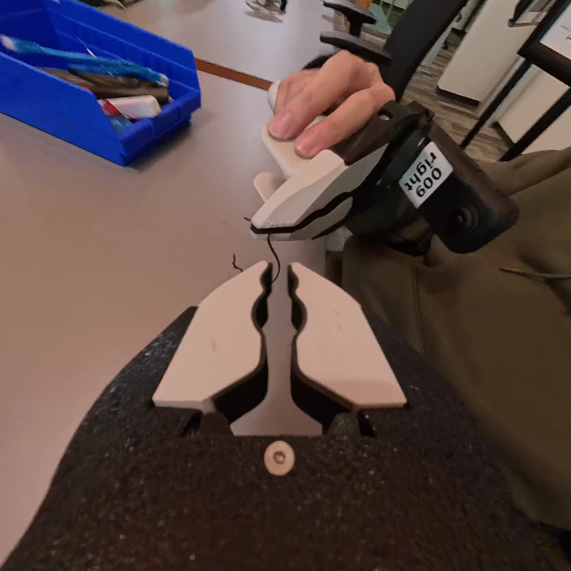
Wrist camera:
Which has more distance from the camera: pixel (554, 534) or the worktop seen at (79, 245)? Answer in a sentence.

The more distant is the worktop seen at (79, 245).

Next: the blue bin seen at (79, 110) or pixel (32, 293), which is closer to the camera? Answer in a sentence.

Pixel (32, 293) is closer to the camera.

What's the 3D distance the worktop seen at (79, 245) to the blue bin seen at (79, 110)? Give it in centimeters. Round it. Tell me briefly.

Around 18 centimeters.

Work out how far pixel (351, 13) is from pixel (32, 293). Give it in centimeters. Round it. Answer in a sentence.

My estimate is 153 centimeters.

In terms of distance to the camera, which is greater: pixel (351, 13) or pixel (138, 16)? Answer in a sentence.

It's pixel (351, 13).

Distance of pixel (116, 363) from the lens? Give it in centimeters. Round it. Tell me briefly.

Maybe 24 centimeters.

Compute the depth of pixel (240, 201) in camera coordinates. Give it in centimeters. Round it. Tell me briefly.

39 centimeters.

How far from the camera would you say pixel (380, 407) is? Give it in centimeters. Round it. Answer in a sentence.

Its depth is about 6 centimeters.

